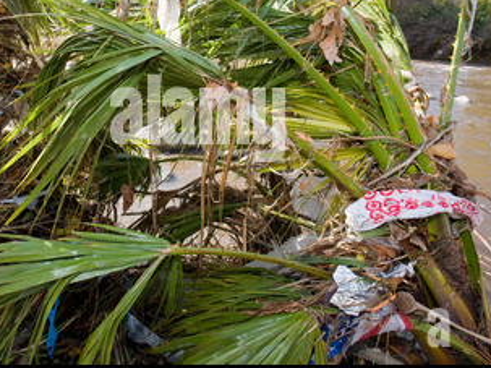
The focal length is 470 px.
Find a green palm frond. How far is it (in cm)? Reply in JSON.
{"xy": [245, 323], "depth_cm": 96.5}
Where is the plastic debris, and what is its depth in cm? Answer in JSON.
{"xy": [407, 208], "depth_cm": 102.0}
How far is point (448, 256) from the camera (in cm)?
106.2
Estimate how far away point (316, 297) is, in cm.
101.2
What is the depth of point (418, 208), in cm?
101.6
